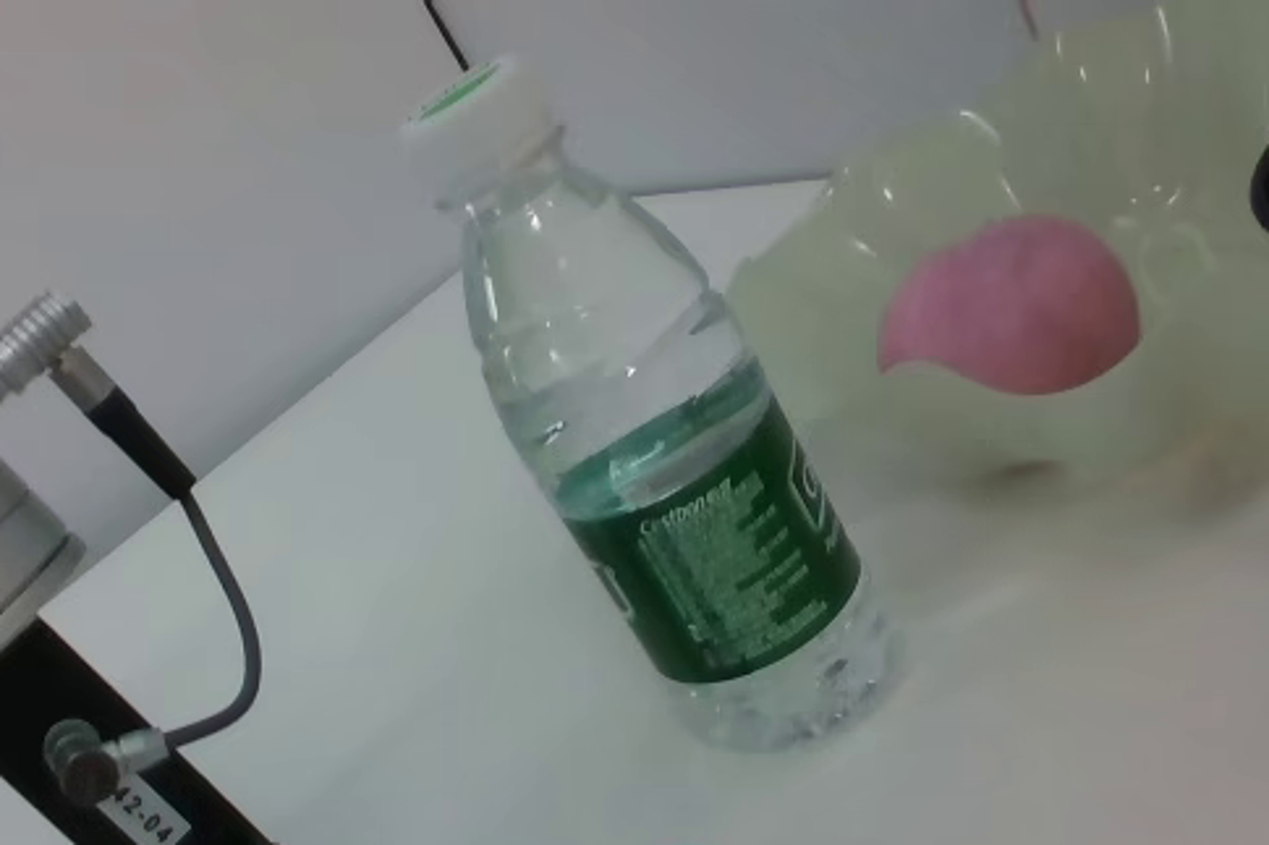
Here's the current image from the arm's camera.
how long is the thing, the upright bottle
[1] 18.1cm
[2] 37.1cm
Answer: 1
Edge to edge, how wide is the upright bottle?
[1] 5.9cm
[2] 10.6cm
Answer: 1
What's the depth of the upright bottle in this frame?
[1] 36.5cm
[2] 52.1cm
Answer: 1
